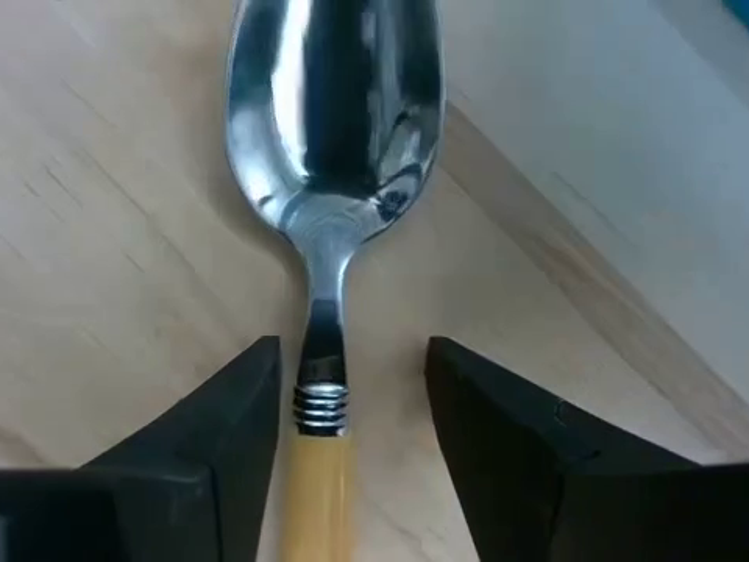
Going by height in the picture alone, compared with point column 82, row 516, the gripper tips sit higher.
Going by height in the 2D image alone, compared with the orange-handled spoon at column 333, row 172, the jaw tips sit lower.
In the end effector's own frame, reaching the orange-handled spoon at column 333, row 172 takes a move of 0.7 cm left, 4.0 cm up and 0.5 cm forward.
